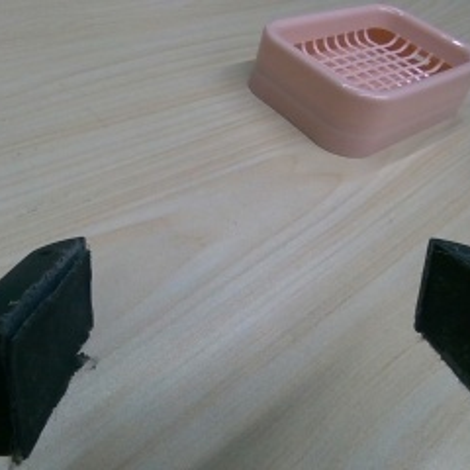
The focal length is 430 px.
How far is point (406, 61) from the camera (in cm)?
26.4
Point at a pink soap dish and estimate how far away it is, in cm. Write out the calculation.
Pixel: (363, 73)
Opposite edges: (265, 27), (442, 121)
Size in the image = sqrt((442 - 265)^2 + (121 - 27)^2) = 200 px
Real size: about 11.5 cm
Distance = focal length * real size / size in the image = 430 * 11.5 / 200 = 24.7 cm
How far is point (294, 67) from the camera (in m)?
0.21
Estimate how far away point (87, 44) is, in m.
0.25
